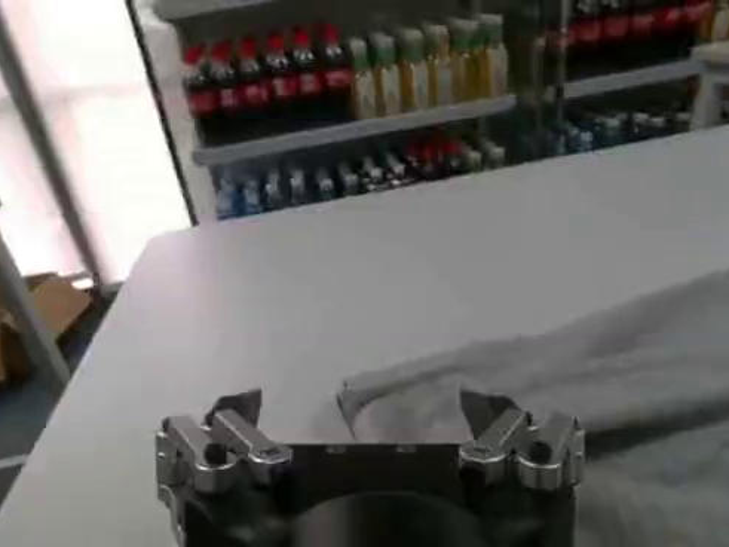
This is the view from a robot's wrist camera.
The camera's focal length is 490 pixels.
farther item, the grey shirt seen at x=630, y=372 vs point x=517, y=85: Point x=517, y=85.
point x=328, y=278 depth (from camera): 445 millimetres.
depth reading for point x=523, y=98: 1338 millimetres.
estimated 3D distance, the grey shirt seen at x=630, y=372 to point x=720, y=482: 74 millimetres.
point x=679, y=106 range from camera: 1545 millimetres.
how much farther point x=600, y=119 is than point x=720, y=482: 1258 millimetres.
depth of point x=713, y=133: 656 millimetres.
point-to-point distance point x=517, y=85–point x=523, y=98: 43 millimetres.
